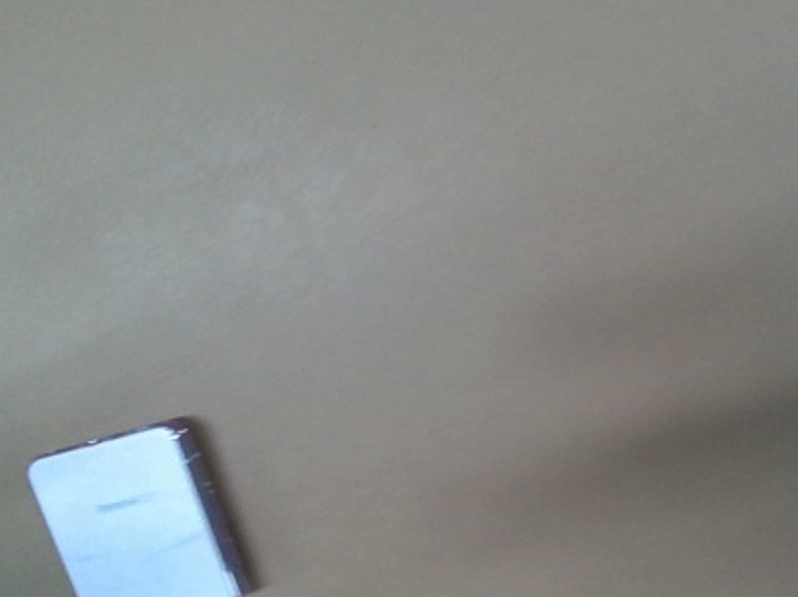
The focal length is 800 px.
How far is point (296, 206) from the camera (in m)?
0.330
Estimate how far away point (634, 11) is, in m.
0.305
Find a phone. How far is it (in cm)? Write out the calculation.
Position in the image: (138, 528)
Opposite edges: (60, 558), (224, 498)
Size in pixels = sqrt((224 - 60)^2 + (558 - 498)^2) = 175 px
Physical size ≈ 7.6 cm
Depth = focal length * physical size / size in pixels = 800 * 7.6 / 175 = 34.7 cm
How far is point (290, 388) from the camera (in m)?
0.346
